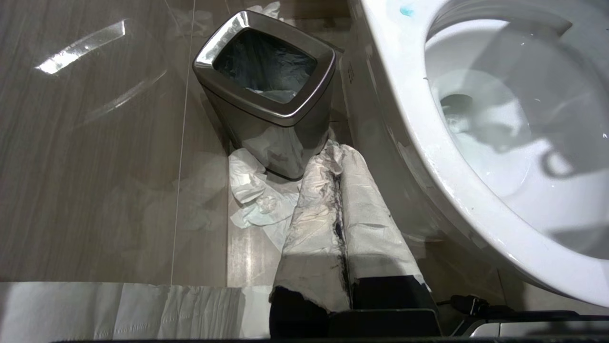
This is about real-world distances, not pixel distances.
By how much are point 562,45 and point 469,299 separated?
1.400 feet

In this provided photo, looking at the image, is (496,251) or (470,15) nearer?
(496,251)

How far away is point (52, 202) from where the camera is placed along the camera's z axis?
24.6 centimetres

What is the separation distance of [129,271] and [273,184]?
0.456 metres

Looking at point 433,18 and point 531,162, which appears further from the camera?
point 531,162

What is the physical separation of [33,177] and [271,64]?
48.6cm

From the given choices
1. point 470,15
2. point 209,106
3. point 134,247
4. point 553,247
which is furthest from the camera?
point 209,106

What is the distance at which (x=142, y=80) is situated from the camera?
397 mm

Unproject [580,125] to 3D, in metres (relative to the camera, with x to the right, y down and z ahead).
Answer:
(0.414, -0.076, 0.469)

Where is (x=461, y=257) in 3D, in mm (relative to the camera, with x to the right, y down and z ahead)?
(360, 189, 720)

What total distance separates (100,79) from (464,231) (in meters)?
0.406

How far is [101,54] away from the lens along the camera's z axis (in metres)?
0.320

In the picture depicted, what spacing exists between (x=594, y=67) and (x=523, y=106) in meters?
0.097

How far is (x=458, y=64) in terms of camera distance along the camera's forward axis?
528mm

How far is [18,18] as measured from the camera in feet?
0.763

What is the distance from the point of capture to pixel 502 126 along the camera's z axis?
20.99 inches

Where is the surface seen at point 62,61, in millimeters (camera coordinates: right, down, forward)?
(-210, -98, 268)

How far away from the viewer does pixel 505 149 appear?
519 millimetres

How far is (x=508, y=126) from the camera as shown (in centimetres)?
52.9

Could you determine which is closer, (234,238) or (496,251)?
(496,251)

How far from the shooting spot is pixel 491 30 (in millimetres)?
481

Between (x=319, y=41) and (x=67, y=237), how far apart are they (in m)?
0.479

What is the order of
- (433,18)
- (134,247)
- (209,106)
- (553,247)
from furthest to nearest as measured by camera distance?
(209,106)
(433,18)
(134,247)
(553,247)
